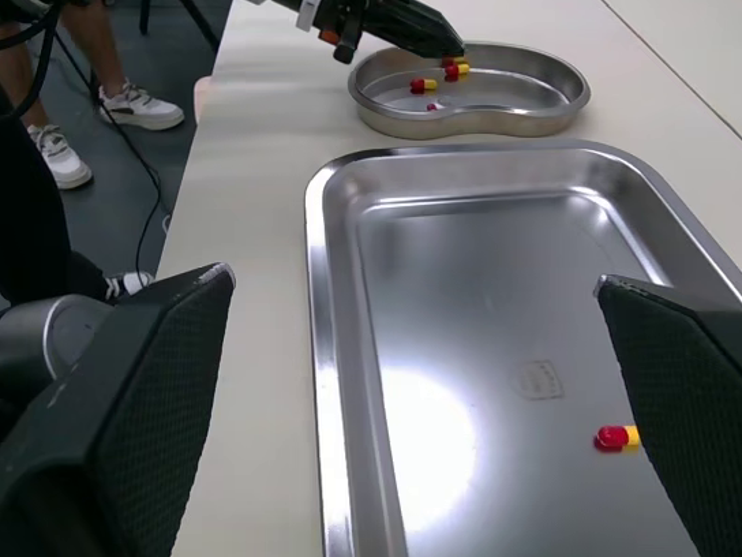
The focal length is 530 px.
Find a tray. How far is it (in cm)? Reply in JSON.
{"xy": [520, 92], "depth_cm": 41.6}
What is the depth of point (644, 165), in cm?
31.6
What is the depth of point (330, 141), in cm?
37.1
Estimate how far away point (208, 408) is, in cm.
8.7
